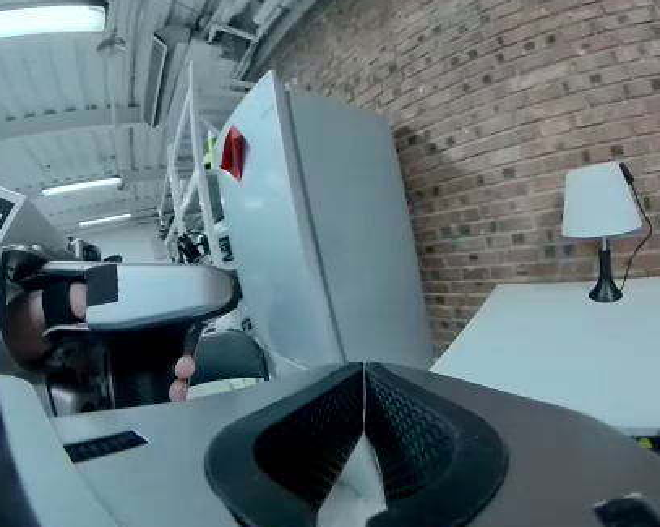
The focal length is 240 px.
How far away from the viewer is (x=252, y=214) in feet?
2.515

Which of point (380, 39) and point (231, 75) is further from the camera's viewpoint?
point (231, 75)

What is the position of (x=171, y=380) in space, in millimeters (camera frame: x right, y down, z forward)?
(-97, 71, 134)

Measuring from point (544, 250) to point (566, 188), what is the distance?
26.9cm

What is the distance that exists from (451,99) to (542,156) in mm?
400

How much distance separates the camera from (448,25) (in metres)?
0.629

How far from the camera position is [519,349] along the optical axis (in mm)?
429

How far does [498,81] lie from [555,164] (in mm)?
352

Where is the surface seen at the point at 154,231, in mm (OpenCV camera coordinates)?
(-3701, -607, 4745)

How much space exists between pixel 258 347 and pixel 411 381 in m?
0.913

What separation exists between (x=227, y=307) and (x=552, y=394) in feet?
1.585

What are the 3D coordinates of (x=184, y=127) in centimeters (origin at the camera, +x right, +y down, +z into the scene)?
(-86.8, -75.6, 122.8)

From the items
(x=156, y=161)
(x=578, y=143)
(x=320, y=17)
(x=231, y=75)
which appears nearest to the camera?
(x=578, y=143)

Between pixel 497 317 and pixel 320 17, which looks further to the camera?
pixel 320 17

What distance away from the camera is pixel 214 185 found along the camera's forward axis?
1095 mm

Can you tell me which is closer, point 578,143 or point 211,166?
point 578,143

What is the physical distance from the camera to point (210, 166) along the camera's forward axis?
3.627 ft

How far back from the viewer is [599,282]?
43.7 cm

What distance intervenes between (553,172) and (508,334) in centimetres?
54.6

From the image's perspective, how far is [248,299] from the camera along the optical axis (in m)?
0.971

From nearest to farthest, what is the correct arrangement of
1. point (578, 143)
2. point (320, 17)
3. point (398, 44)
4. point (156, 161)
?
1. point (578, 143)
2. point (398, 44)
3. point (320, 17)
4. point (156, 161)

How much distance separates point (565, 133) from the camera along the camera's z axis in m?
0.489

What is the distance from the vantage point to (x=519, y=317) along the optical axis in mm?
543
